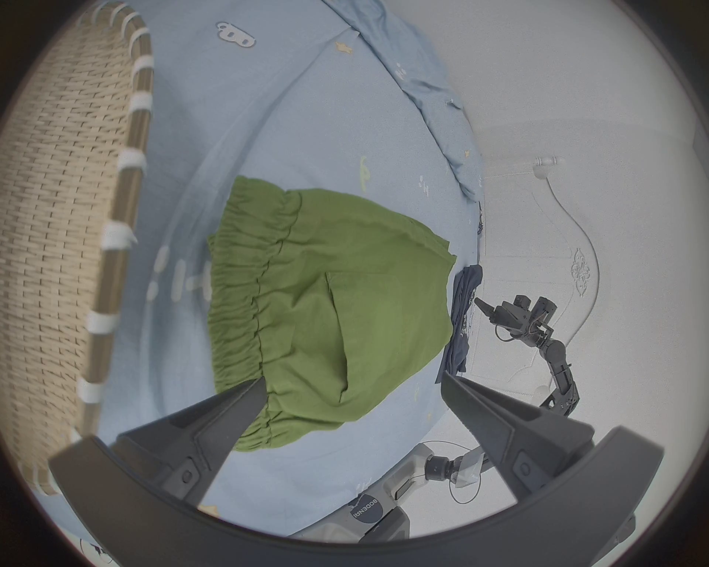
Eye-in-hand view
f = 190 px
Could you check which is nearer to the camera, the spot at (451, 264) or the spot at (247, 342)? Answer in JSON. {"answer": "spot at (247, 342)"}
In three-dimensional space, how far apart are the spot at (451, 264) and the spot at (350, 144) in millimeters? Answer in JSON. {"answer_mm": 374}
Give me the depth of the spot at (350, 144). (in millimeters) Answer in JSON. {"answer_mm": 209}
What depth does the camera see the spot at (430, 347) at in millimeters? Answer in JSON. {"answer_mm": 359}
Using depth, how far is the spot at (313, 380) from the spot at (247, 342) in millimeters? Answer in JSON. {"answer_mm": 59}
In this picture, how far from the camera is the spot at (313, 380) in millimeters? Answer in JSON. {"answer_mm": 133}
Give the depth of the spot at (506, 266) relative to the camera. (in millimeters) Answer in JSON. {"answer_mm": 831}
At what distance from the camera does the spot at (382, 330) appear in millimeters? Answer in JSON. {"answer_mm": 209}
